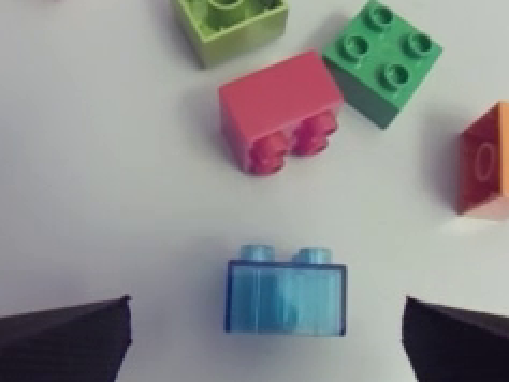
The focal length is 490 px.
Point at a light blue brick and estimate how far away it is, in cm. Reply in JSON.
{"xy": [291, 295], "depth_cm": 12.5}
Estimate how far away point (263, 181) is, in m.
0.162
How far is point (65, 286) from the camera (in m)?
0.150
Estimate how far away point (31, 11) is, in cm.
17.3
